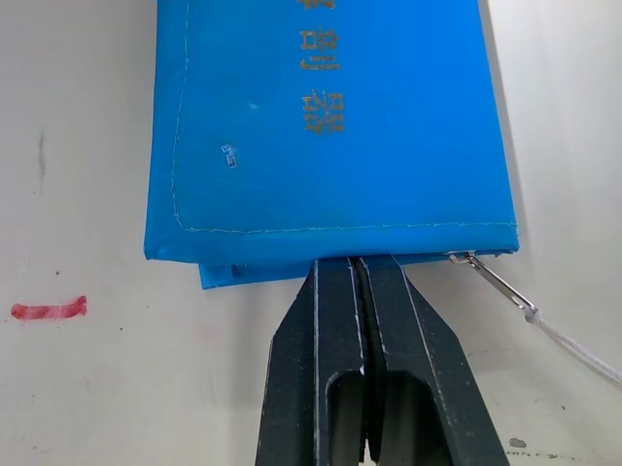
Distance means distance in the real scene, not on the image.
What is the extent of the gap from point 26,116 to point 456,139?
0.396 ft

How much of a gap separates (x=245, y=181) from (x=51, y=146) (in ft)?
0.210

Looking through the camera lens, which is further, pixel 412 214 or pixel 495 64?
pixel 495 64

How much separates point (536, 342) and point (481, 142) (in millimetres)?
54

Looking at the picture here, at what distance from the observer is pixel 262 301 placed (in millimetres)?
103

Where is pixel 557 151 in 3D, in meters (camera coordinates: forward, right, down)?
(0.107, 0.070, -0.022)

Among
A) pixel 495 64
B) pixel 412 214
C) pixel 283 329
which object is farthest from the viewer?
pixel 495 64

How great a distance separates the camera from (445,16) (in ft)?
0.334

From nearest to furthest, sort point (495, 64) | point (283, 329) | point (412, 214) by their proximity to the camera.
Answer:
1. point (283, 329)
2. point (412, 214)
3. point (495, 64)

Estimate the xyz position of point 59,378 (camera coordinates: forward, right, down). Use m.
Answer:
(0.099, -0.066, 0.039)

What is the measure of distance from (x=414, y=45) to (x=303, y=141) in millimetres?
41

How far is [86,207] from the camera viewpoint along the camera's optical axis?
0.348 ft

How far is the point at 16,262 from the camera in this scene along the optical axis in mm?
104

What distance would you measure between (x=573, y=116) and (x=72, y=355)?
15.5 cm

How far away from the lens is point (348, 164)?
9.0 centimetres

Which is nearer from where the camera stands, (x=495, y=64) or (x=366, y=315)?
(x=366, y=315)

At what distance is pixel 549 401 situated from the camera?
0.318 ft

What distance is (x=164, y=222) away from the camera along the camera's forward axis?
0.281 ft

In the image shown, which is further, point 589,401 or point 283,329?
point 589,401

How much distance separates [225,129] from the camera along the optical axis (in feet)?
0.299

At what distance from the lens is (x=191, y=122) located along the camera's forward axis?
0.091 metres

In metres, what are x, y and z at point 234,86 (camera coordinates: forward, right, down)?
(0.094, -0.019, -0.035)
